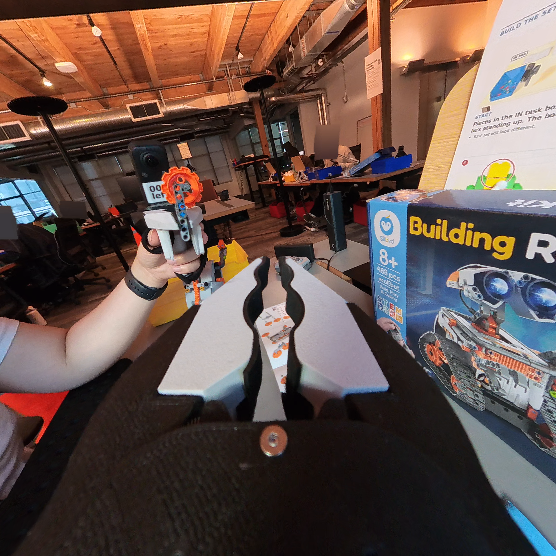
How far into the scene is the poster board near (511, 120), counting from the camera? Reply in plain English.
Looks like 24.7 cm.
I'm trying to tell which is farther from the camera, the wheel near (181, 187) or the instruction leaflet near (275, 331). Reply in plain English.
The instruction leaflet is further.
is the beam near (182, 216) nearer to camera compared to the spot at (97, 304)
Answer yes or no.
Yes
What distance is the spot at (17, 503) from the camera at? Reply in plain English.
Roughly 26.0 cm from the viewpoint.
